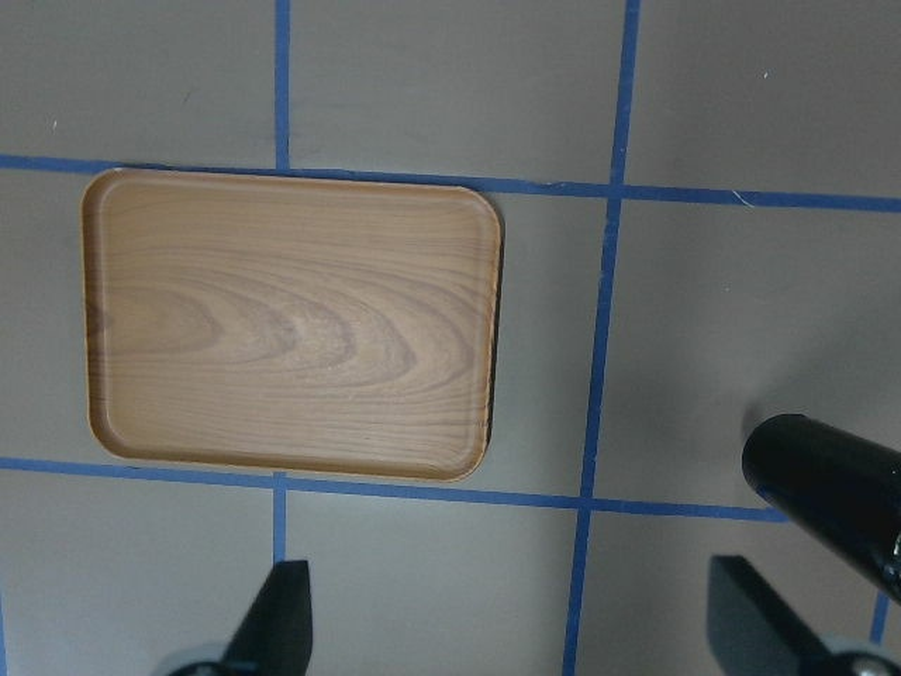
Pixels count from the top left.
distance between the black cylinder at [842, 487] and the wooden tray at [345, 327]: 34.0cm
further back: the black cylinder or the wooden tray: The wooden tray
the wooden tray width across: 30.8cm
